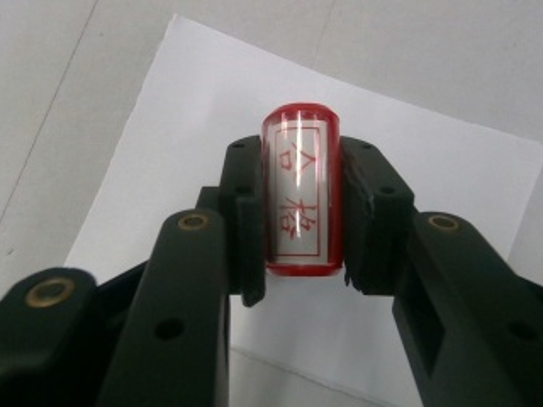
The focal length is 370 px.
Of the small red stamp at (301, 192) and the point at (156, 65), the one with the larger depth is the point at (156, 65).
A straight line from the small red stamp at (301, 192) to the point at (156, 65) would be 8.2 cm long.
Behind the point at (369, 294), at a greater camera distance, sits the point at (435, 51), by 5.1 cm.
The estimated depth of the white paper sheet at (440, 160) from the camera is 13.7 cm.
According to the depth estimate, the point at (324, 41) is 14.4 cm from the camera.
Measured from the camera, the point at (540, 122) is 14.0 cm away.
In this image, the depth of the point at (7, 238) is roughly 13.4 cm.
